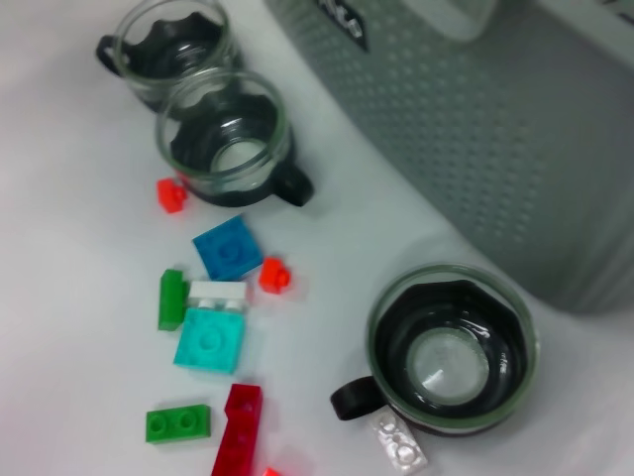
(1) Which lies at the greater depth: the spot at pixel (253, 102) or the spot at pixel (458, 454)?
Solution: The spot at pixel (253, 102)
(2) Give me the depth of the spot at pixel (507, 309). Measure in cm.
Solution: Roughly 28.2 centimetres
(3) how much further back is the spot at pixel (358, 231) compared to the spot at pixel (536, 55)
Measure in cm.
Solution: Roughly 16.2 centimetres
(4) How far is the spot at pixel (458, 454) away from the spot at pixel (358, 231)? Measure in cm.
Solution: Roughly 12.9 centimetres
